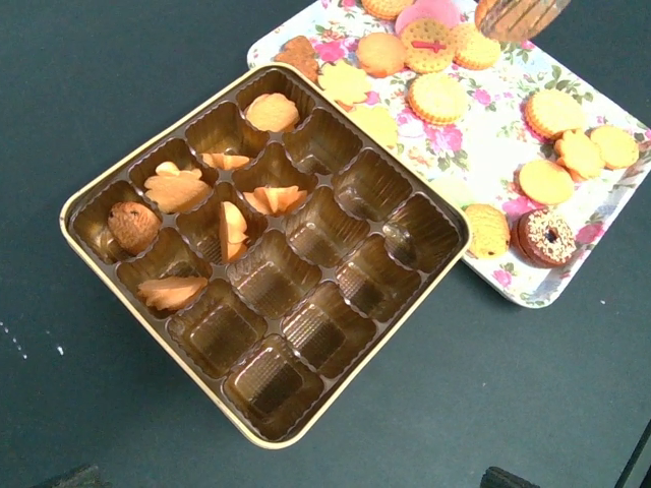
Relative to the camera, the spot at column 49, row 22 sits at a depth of 13.6 inches.
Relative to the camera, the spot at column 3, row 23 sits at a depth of 13.3 inches.
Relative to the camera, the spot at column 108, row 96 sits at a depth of 13.0 inches.
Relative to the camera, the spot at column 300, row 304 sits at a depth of 10.9 inches.
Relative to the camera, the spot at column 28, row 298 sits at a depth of 10.5 inches.
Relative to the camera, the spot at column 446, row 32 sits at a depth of 15.2 inches.
